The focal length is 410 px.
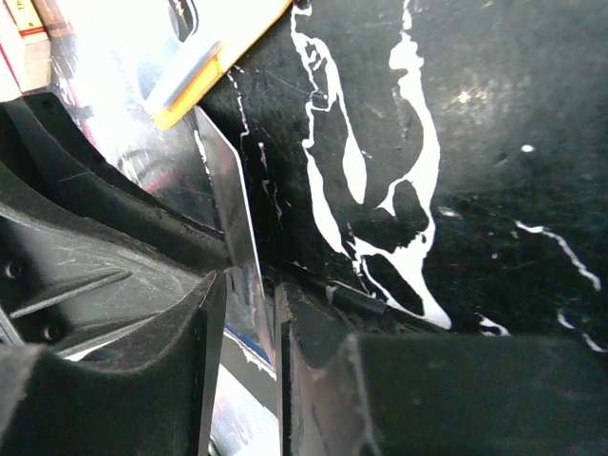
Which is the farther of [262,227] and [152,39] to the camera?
[262,227]

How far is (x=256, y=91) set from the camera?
108 mm

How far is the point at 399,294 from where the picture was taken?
0.098m

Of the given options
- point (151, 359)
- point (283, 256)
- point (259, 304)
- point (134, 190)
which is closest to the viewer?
point (151, 359)

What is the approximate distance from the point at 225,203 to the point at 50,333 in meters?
0.093

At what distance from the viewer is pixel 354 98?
82 millimetres

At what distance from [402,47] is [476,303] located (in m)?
0.048

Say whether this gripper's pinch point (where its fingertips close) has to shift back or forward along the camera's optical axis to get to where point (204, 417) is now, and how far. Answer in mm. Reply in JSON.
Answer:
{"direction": "back", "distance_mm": 62}

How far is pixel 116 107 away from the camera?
0.734 feet

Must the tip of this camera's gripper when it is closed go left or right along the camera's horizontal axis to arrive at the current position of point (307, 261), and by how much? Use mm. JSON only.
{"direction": "right", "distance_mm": 22}

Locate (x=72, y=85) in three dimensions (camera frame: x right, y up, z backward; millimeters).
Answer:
(-172, 106, -291)

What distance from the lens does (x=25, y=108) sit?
0.166 metres

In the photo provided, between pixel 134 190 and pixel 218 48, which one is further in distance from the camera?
pixel 134 190

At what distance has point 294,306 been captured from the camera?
0.104 m

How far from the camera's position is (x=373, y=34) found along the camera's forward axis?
2.84 inches

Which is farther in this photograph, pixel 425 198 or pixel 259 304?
pixel 259 304

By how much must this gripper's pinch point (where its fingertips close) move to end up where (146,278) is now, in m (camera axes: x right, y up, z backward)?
(-0.040, 0.000, -0.006)

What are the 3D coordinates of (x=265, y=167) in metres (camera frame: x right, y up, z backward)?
(-0.012, 0.018, -0.121)

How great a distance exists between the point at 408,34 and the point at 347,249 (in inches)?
2.12

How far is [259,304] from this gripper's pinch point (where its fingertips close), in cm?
1.7

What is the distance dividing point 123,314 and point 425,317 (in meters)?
0.122

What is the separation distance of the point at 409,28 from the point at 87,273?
144mm

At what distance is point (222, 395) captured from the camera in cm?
34.9

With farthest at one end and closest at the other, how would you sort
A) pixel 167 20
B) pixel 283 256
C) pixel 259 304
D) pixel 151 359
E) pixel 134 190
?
1. pixel 134 190
2. pixel 259 304
3. pixel 283 256
4. pixel 167 20
5. pixel 151 359

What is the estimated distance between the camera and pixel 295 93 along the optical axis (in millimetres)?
95

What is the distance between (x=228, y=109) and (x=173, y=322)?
0.216 feet

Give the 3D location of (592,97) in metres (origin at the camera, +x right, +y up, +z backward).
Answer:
(0.034, 0.016, -0.052)
